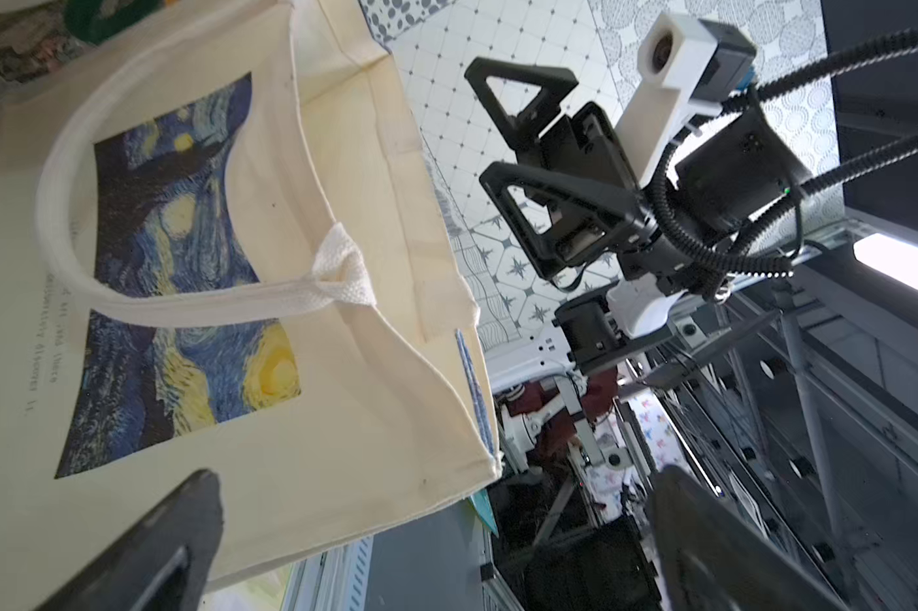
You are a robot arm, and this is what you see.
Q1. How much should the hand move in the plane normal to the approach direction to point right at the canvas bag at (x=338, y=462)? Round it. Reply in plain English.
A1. To line the gripper up with the canvas bag at (x=338, y=462) in its own frame, it should move 4 cm left and 8 cm down.

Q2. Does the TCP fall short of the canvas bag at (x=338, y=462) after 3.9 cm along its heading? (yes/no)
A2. yes

